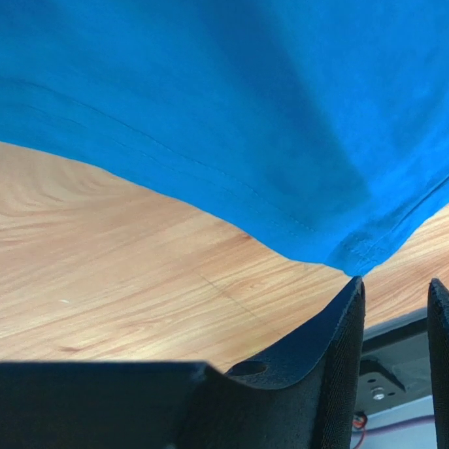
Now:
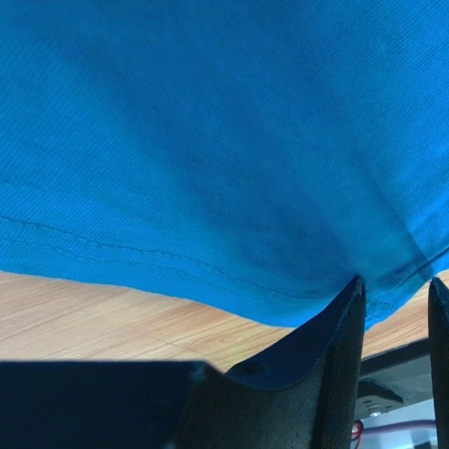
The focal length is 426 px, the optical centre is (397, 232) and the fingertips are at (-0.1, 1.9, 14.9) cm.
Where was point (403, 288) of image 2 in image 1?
[397, 231]
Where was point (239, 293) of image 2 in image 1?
[271, 220]
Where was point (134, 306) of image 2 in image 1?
[193, 235]
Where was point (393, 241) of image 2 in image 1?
[393, 185]
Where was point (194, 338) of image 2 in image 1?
[231, 280]
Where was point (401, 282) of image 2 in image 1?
[396, 225]
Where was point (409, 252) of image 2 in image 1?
[402, 194]
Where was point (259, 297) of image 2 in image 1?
[285, 226]
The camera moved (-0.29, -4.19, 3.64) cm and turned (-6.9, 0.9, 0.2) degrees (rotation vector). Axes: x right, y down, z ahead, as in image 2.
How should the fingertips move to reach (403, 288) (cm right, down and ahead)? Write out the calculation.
Match in image 1: (397, 231)
Lens distortion: small
Without the rotation = (397, 231) rotated by (6.9, -0.9, -0.2) degrees = (390, 179)
Parallax in y = 179 - 288 = -109 px
Pixels from centre = 179 - 232 = -53 px
Depth = (focal length · move down - pixels from centre · move ahead) / parallax = (426 · (-4.19) - (-53) · 3.64) / (-109) = (-1784.94 - (-192.92)) / (-109) = -1592.02 / (-109) = 14.6 cm
Right of the camera = (x - centre x) · depth / focal length = (403 - 397) · 14.6 / 426 = 0.2 cm
Down from the camera = (y - centre y) · depth / focal length = (288 - 232) · 14.6 / 426 = 1.9 cm
From the fingertips = (right, down, depth) - fingertips = (0.2, 1.9, 14.6) - (-0.1, 1.9, 14.9) = (0.3, 0.0, -0.3) cm
Would closing now pinch that exact spot? yes
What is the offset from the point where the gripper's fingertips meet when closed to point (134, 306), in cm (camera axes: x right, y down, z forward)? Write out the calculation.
Match in image 1: (193, 235)
Lens distortion: small
Without the rotation = (193, 235) rotated by (6.9, -0.9, -0.2) degrees = (183, 184)
Parallax in y = 184 - 306 = -122 px
Pixels from centre = 184 - 232 = -48 px
Depth = (focal length · move down - pixels from centre · move ahead) / parallax = (426 · (-4.19) - (-48) · 3.64) / (-122) = (-1784.94 - (-174.72)) / (-122) = -1610.22 / (-122) = 13.2 cm
Right of the camera = (x - centre x) · depth / focal length = (134 - 397) · 13.2 / 426 = -8.1 cm
Down from the camera = (y - centre y) · depth / focal length = (306 - 232) · 13.2 / 426 = 2.3 cm
From the fingertips = (right, down, depth) - fingertips = (-8.1, 2.3, 13.2) - (-0.1, 1.9, 14.9) = (-8.0, 0.4, -1.7) cm
Would closing now pinch that exact spot? no
